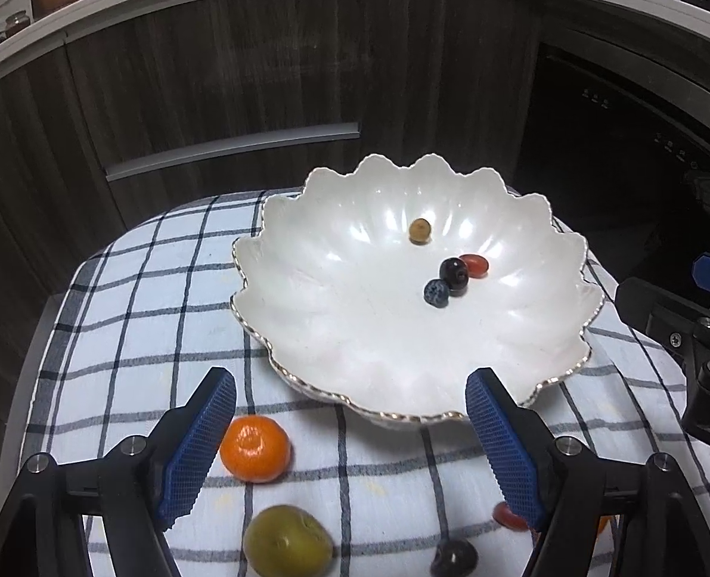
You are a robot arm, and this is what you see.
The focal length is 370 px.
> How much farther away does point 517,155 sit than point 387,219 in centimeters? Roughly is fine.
Approximately 45 centimeters.
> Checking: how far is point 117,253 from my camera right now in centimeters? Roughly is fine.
Roughly 36 centimeters.
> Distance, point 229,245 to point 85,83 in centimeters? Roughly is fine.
Roughly 56 centimeters.
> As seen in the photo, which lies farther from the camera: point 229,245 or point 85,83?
Farther: point 85,83
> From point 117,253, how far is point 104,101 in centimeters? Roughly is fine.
45 centimeters
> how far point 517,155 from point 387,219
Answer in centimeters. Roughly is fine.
Roughly 64 centimeters.
